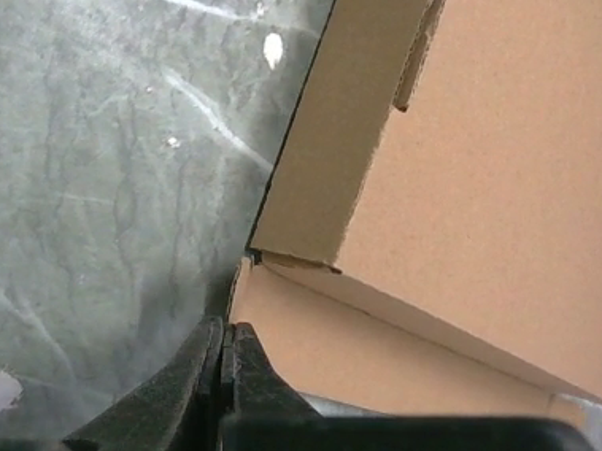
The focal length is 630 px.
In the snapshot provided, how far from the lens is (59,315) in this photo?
0.447ft

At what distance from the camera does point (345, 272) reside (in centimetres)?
14.5

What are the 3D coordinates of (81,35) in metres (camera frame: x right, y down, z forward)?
(-0.047, -0.040, 0.131)

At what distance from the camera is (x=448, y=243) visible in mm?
168

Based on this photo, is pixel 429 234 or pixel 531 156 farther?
pixel 531 156

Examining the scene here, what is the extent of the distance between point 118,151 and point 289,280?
0.194 feet

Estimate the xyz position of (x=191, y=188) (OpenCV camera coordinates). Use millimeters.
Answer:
(-27, -9, 155)

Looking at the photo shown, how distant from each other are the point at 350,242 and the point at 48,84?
0.07 metres

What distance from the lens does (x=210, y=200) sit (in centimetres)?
15.9

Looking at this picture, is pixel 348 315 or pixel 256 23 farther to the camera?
pixel 348 315

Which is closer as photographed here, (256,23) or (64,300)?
(64,300)

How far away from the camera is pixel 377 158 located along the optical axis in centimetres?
14.7

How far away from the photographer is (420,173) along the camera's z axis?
0.16m

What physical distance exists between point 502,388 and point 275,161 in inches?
5.80

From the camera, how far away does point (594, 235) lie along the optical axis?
0.731 feet

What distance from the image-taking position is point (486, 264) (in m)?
0.18

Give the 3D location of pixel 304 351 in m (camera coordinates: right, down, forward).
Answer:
(0.001, 0.037, 0.180)

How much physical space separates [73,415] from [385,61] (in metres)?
0.11

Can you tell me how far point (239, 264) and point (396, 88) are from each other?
0.195 ft

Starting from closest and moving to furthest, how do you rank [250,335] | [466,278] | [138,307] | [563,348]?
[250,335]
[138,307]
[466,278]
[563,348]

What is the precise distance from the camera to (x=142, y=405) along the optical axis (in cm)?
8.9

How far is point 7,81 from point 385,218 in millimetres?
88

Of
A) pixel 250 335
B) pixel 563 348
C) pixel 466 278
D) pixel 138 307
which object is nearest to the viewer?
pixel 250 335
